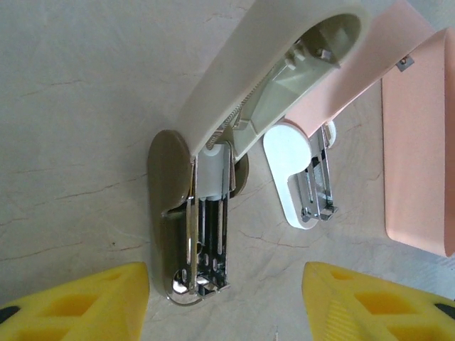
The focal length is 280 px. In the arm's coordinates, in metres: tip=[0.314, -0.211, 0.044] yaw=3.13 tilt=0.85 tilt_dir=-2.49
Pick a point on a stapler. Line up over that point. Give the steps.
Stapler: pixel (274, 78)
Going straight down, the gripper lands at: (210, 271)
Error right in the picture ≈ -0.003 m
Error up in the picture ≈ 0.060 m
Picture right, in the arm's axes = (cos(yaw), sin(yaw)) = (cos(3.13), sin(3.13)) = (-1.000, 0.012)
Picture up, in the arm's axes = (-sin(yaw), cos(yaw)) = (-0.012, -1.000)
Move = error right × picture right + error up × picture up = -0.003 × (-1.000, 0.012) + 0.060 × (-0.012, -1.000) = (0.002, -0.060) m
Target = tip + move = (0.314, -0.211) + (0.002, -0.060) = (0.316, -0.271) m
Length of the move = √(0.002² + (-0.060)²) = 0.060 m
Lined up before the move (within 0.02 m)? 0.060 ≥ 0.02, so no
